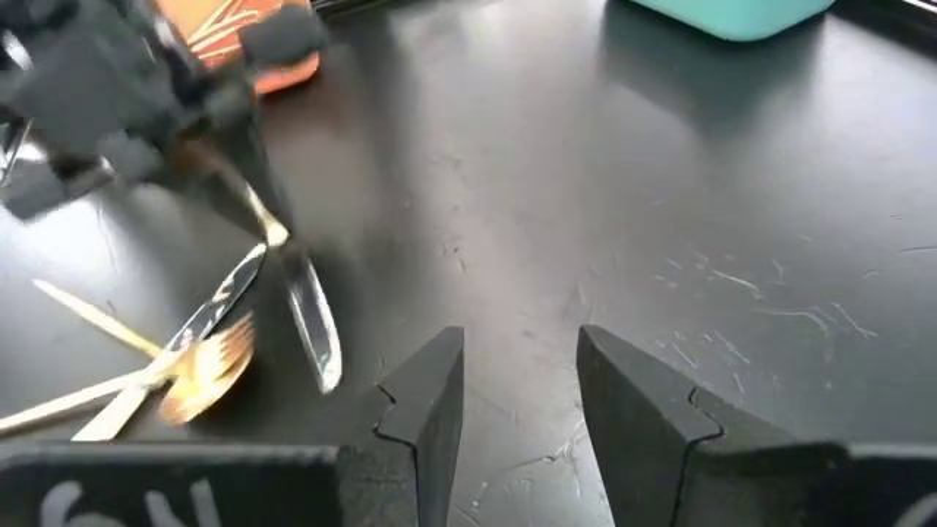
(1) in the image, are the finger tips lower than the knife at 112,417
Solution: No
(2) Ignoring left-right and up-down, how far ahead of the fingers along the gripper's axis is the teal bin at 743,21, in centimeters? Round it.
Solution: About 32 centimeters
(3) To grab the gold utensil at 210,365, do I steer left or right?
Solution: Left
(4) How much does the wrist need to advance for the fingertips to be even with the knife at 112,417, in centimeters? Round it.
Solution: About 11 centimeters
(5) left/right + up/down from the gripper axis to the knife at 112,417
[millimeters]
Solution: Left by 201 millimeters, down by 105 millimeters
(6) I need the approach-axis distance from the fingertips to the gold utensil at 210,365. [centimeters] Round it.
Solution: About 10 centimeters
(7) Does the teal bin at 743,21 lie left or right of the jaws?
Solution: Right
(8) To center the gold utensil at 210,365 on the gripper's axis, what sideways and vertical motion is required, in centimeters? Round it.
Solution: Left by 14 centimeters, down by 7 centimeters
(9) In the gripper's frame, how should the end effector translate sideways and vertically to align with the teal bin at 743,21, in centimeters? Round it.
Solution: Right by 20 centimeters, up by 11 centimeters
